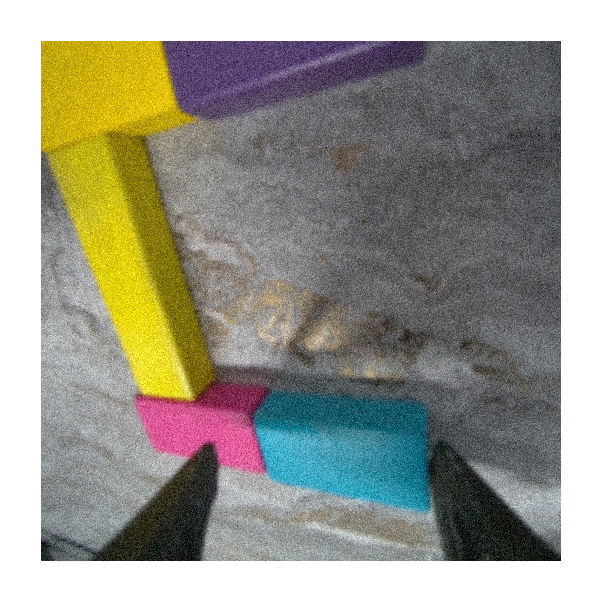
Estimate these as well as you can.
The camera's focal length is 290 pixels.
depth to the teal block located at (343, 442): 9 centimetres.
